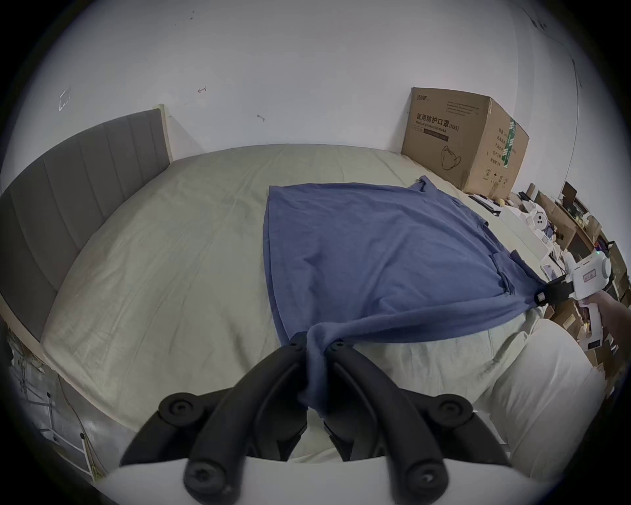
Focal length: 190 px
[INFO] measured depth of pixel (275, 322) (m): 0.203
[INFO] depth reading for the shirt at pixel (375, 245) (m): 0.305
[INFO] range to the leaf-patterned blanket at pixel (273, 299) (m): not found
